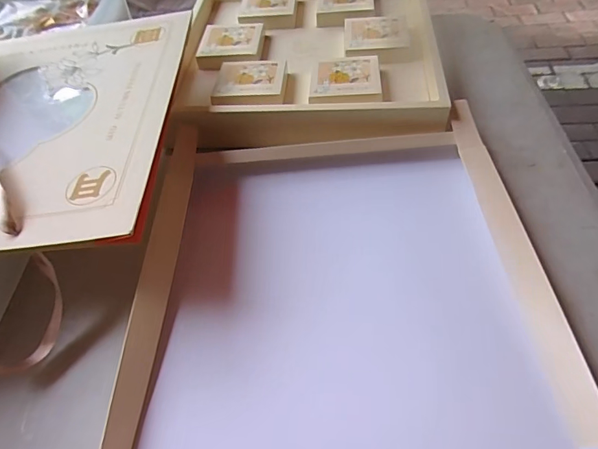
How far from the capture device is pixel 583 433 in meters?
0.29

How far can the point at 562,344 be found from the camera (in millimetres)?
319

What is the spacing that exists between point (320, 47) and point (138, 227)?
40.4cm

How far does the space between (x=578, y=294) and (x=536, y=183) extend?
134mm

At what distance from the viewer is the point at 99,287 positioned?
40.3 centimetres

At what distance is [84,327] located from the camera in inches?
15.73

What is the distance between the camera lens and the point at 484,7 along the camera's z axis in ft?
7.37

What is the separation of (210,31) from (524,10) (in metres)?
2.25

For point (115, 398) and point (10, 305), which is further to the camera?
point (10, 305)

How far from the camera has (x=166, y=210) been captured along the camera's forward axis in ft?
1.41

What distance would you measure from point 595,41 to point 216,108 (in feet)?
7.44

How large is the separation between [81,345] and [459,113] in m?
0.46

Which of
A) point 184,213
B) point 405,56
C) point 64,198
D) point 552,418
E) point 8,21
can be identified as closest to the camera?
point 552,418

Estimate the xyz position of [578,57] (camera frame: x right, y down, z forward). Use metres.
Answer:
(1.280, -0.764, 1.920)

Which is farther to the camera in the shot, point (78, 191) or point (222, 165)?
point (222, 165)

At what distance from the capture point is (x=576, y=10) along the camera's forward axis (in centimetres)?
219.1

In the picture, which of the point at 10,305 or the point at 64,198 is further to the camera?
the point at 10,305

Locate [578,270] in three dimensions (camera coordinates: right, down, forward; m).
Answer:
(0.255, 0.042, 0.383)

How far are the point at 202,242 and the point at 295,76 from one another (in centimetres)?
27.1

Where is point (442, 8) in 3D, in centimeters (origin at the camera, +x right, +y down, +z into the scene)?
(78.7, -118.4, 230.6)

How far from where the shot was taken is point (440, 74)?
19.30 inches

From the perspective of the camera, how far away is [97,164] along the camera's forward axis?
37.2cm

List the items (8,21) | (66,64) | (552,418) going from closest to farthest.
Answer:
(552,418), (66,64), (8,21)
